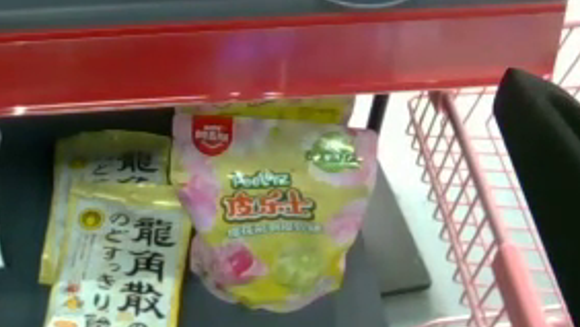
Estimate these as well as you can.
Determine whether point [424, 297] is located at a distance greater than 0.6 m from the camera. Yes or no? yes
Can you estimate how far point [476, 7] is from point [134, 35]? 0.156 m
Guess how far point [455, 58] is from the lens. 0.334 m
What's the distance between point [206, 262] and point [73, 317]? 0.136 m
From where this photo was taken, how far away is point [134, 35]? 0.294 m
Estimate the distance between the camera and point [73, 317]. 0.625 m
Say the depth of point [476, 7]. 0.322 m
